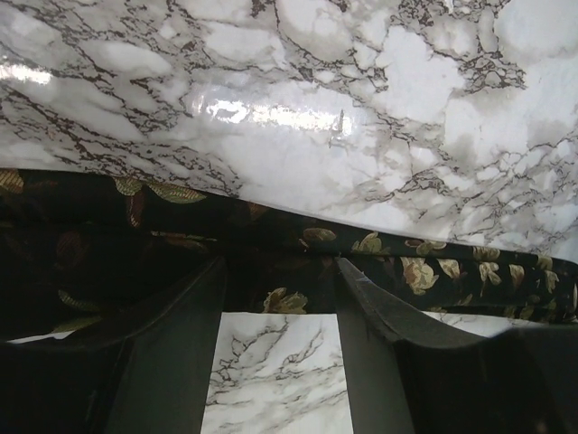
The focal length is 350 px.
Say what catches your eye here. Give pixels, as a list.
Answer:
- tie (406,267)

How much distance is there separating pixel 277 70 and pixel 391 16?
0.218ft

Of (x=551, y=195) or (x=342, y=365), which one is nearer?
(x=342, y=365)

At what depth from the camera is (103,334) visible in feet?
0.24

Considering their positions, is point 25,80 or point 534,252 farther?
point 534,252

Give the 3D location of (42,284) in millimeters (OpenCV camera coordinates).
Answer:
(-87, 22, 122)

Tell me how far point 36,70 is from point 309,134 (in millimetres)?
102

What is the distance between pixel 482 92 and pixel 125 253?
0.21 m

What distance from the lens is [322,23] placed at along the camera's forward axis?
0.491 ft

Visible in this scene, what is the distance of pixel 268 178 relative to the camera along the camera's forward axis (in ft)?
0.51

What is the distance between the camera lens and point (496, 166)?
9.38 inches

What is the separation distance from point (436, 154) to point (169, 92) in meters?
0.15

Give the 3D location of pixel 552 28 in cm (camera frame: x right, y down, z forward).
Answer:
(17.0, -12.6, 22.8)

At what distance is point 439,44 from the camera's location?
7.27 inches

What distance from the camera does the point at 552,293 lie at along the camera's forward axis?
0.972 feet

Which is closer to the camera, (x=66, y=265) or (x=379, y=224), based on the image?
(x=66, y=265)

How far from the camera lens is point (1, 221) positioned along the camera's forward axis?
11.6cm

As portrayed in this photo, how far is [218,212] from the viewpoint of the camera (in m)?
0.15
